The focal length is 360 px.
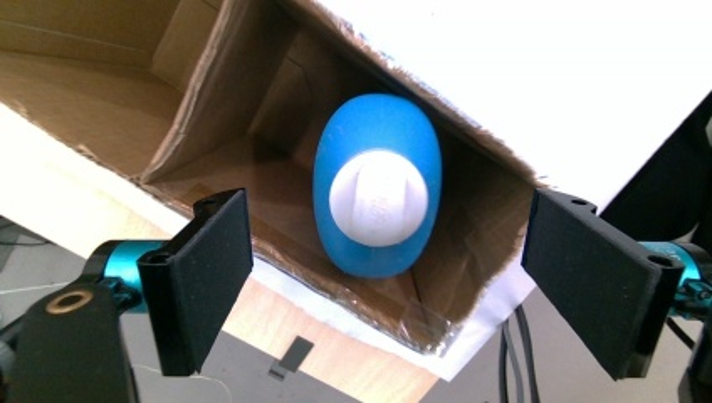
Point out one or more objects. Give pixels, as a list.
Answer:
- bottle [375,143]

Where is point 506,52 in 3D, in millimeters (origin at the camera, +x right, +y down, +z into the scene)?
(123, -119, 292)

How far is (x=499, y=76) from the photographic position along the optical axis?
29.7 centimetres

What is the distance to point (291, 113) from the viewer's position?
0.314 m

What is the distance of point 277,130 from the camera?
31.8 centimetres

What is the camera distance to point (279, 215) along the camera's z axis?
204 mm

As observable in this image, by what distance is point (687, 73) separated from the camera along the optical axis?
293mm

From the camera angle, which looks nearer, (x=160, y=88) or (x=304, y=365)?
(x=160, y=88)

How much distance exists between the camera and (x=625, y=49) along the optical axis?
28.9cm

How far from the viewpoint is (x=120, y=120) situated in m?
0.190

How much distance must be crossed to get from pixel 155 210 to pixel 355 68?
23.3 centimetres

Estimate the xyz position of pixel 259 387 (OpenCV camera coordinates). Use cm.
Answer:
(-31.7, 62.3, 120.7)

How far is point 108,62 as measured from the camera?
25.3 cm

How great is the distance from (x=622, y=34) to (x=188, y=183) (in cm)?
33.7

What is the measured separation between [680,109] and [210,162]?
370 millimetres

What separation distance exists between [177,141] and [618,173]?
34.7cm

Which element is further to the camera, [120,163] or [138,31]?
[138,31]

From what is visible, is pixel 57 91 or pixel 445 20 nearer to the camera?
pixel 57 91
